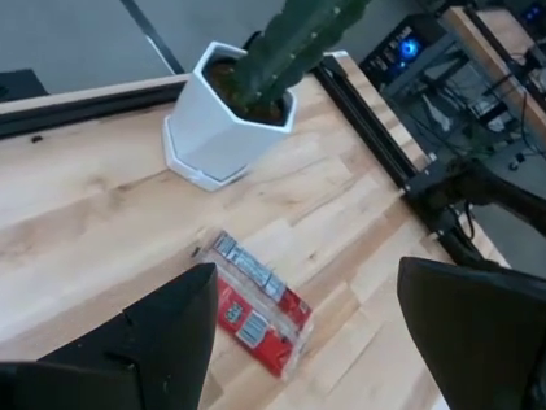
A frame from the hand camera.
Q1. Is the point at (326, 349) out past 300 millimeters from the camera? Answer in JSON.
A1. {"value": true}

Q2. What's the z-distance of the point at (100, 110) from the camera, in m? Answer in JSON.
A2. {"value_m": 0.518}

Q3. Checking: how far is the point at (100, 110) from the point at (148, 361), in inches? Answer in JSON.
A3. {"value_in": 20.3}

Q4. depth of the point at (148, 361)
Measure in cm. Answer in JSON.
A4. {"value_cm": 6.3}

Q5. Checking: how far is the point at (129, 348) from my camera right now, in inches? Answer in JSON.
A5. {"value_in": 2.4}

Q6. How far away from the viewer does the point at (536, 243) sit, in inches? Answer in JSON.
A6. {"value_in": 122.6}

